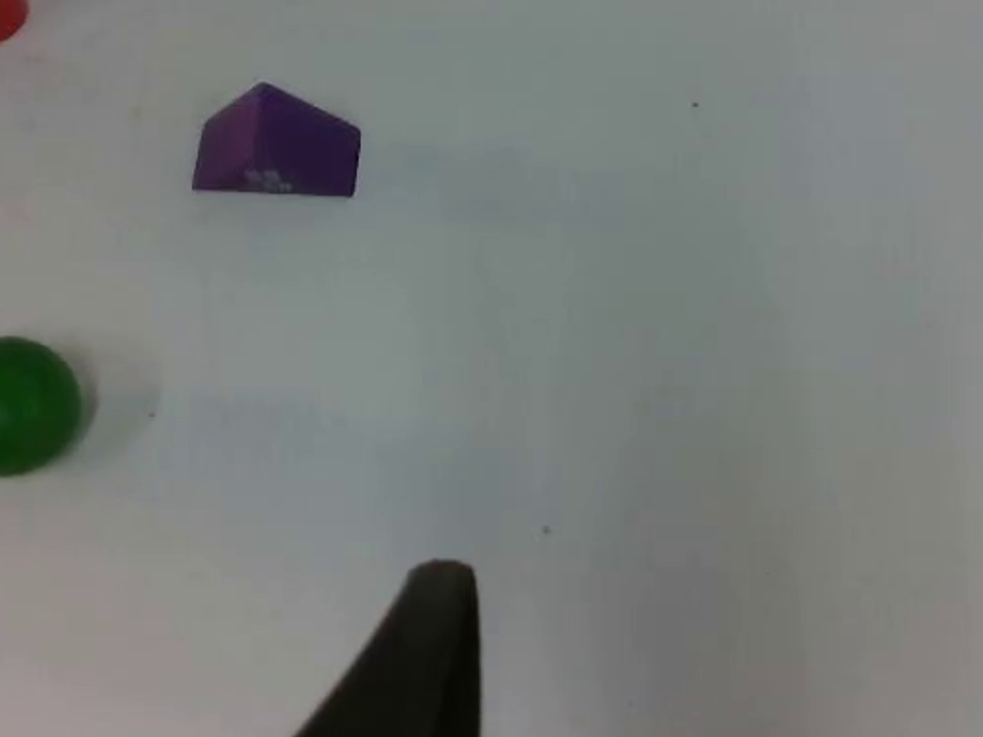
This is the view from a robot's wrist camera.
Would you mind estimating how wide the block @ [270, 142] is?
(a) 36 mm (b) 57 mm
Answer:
(a) 36 mm
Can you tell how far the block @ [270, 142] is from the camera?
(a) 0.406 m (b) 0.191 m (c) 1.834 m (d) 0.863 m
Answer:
(a) 0.406 m
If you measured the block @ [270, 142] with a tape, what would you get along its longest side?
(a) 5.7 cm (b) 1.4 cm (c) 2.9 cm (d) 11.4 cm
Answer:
(a) 5.7 cm
